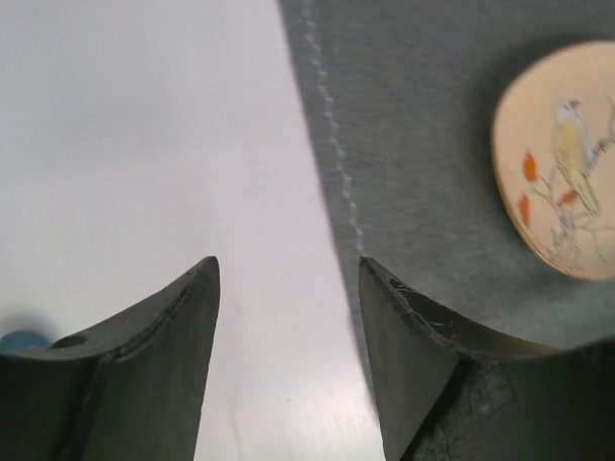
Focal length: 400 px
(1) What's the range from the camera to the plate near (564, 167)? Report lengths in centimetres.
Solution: 34.5 centimetres
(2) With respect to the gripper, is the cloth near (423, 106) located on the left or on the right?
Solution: right
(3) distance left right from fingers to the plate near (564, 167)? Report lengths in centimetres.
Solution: 24.3 centimetres right
